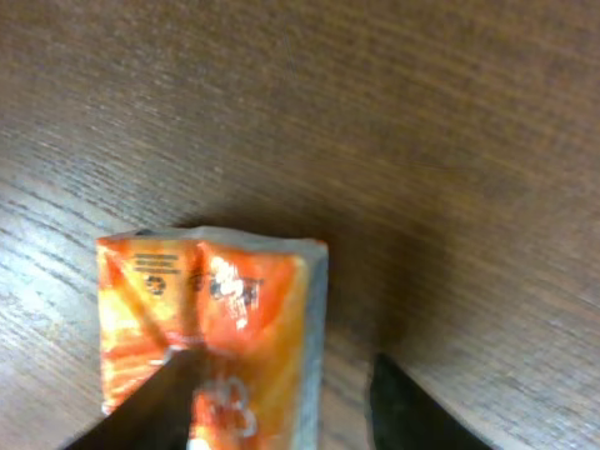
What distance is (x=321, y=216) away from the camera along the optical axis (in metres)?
0.10

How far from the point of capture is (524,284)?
3.71 inches

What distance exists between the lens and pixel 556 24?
8.7 centimetres

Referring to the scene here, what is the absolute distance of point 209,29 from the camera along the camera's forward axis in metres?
0.10

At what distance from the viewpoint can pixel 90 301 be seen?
0.407 feet

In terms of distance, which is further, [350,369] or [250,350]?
[350,369]

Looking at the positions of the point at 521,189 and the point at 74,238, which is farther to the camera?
the point at 74,238

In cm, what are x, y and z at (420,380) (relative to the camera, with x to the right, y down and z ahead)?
(3.0, 3.9, 10.3)

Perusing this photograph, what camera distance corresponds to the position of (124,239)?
0.304 feet

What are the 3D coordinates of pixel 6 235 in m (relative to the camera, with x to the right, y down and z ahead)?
(-0.097, 0.004, 0.129)

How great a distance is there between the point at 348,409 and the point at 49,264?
4.00 inches

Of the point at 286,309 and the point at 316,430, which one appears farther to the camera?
the point at 316,430

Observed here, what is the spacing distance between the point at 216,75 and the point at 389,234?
0.198 feet

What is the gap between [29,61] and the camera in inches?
4.67

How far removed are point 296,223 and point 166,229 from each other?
3.5cm

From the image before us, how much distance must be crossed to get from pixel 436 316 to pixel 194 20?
0.10 m

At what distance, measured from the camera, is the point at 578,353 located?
0.307 ft
